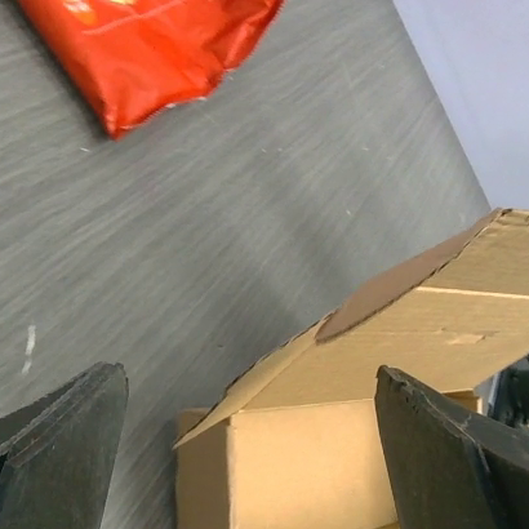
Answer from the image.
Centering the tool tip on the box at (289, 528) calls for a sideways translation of 2.1cm right.
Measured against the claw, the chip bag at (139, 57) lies left.
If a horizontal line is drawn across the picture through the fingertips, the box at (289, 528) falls below it.
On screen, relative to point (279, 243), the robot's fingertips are lower.
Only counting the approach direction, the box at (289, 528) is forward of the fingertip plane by 1.2cm.
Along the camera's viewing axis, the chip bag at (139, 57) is 28.8cm out.
